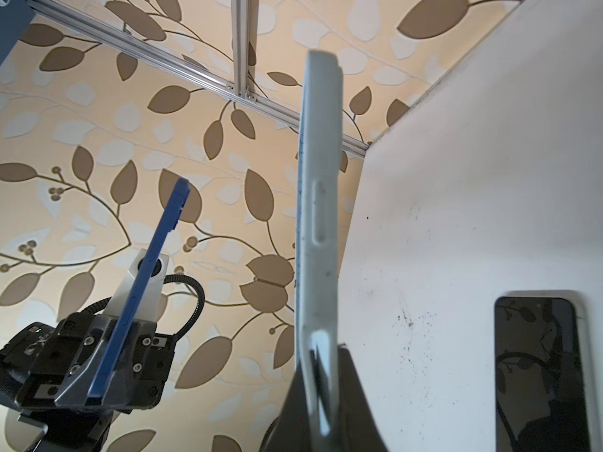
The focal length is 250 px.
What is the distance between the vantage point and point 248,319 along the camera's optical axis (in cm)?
72.3

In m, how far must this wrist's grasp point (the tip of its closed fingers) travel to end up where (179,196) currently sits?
0.16

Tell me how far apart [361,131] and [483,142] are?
0.49 metres

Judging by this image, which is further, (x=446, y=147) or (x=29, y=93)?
(x=29, y=93)

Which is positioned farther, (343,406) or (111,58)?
(111,58)

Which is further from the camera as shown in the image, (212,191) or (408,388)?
(212,191)

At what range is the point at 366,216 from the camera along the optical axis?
64.3 cm

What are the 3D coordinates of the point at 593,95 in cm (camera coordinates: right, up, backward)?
(27.6, 11.6, -21.2)

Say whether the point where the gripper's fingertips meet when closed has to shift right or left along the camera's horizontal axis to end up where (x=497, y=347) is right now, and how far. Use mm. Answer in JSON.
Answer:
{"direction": "right", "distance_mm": 182}

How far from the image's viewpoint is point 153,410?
65.2 centimetres

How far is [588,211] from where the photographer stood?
0.636 feet

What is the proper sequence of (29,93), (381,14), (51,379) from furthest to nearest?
1. (29,93)
2. (381,14)
3. (51,379)

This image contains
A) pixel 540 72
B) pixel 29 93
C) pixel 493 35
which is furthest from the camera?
pixel 29 93

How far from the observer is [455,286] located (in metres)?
0.31

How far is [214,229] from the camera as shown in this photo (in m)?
0.73

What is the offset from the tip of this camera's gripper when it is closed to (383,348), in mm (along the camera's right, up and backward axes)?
(131, -145, -326)

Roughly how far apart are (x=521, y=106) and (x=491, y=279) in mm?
205

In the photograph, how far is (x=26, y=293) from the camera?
24.88 inches

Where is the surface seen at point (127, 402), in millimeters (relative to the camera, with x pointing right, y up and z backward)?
(-146, -140, -234)

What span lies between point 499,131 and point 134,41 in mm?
902

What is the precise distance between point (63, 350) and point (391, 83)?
0.68 m

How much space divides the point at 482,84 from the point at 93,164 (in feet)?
2.85

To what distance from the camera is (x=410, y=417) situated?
322mm

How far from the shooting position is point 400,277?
42.9 centimetres

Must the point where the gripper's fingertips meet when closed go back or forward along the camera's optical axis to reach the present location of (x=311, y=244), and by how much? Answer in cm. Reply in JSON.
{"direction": "back", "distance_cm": 2.6}

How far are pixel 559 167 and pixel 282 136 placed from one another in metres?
0.70

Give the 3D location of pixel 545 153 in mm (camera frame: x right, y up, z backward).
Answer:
(257, 72, -242)
